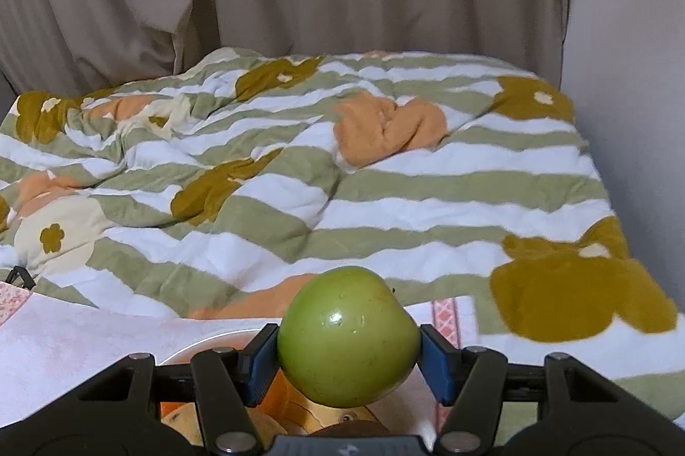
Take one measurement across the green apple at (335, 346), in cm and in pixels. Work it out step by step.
Actual size ≈ 4.4 cm
Endpoints: (289, 381), (397, 301)
Size in the image = sqrt((397 - 289)^2 + (381 - 301)^2) = 134 px
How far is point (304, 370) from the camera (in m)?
0.114
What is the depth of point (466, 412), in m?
0.067
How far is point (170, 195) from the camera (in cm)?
66.0
